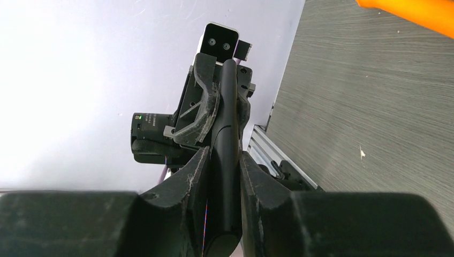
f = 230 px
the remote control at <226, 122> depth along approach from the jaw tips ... 1 centimeter
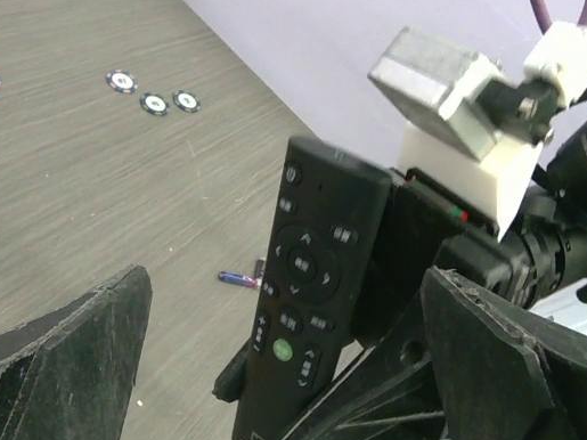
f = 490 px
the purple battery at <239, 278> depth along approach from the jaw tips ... 24 centimeters
